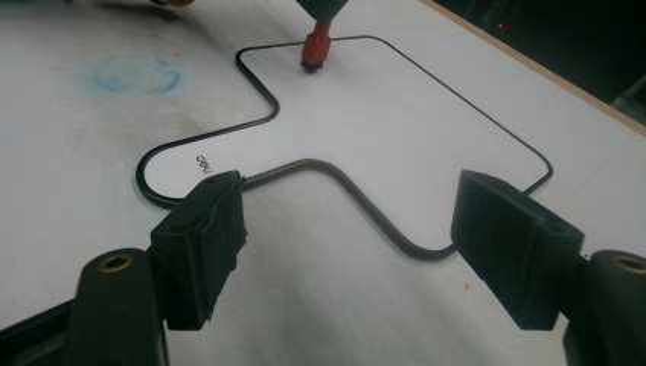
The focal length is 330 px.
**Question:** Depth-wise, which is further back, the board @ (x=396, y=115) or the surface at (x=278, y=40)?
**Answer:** the surface at (x=278, y=40)

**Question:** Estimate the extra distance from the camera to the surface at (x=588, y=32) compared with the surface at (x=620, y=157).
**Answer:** approx. 1.092 m

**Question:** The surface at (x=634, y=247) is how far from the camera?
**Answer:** approx. 0.207 m

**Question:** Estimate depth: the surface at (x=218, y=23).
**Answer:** approx. 0.278 m

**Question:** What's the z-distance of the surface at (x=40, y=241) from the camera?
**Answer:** approx. 0.127 m

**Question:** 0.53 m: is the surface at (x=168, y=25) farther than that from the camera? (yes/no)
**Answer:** no

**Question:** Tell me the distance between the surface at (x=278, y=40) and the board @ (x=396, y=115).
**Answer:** approx. 0.124 m

